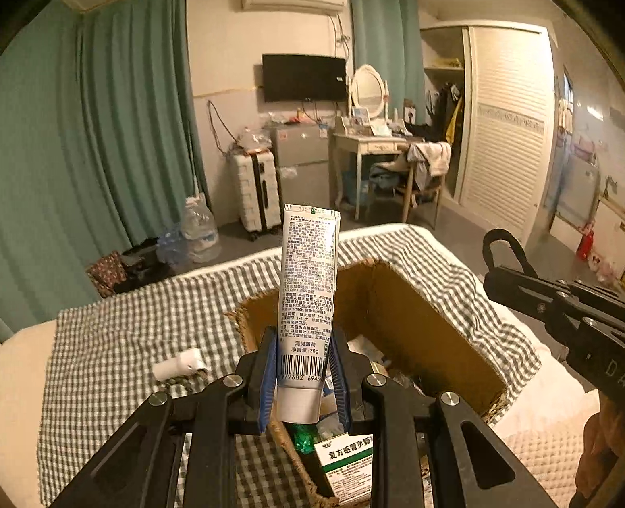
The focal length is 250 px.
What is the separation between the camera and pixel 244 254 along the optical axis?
1.685m

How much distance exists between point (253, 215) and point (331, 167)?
0.893 m

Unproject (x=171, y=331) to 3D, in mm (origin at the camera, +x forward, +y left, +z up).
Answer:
(418, 280, -150)

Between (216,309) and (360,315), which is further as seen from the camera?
(216,309)

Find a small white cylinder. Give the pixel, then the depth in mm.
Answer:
(177, 364), 335 mm

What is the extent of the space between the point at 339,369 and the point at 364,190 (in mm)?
2025

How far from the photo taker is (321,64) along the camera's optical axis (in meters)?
1.629

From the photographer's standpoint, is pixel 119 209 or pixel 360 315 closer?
pixel 360 315

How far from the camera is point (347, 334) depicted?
40.5 cm

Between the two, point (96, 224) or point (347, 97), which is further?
point (347, 97)

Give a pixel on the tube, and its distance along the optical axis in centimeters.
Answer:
[308, 293], 11.4 centimeters

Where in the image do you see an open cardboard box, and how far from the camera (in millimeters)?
[408, 317], 330 millimeters

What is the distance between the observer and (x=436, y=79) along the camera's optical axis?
2.015 meters

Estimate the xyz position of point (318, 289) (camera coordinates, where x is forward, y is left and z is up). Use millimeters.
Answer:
(116, -3, -17)

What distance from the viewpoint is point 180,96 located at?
1.434 metres

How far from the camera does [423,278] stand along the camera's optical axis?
0.532 metres

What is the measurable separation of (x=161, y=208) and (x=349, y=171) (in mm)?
1640

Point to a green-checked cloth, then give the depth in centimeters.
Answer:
(118, 350), 36.3 centimeters

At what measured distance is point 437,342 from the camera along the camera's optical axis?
0.929 feet

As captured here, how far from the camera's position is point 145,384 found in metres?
0.325

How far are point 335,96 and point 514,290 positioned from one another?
222.6 cm
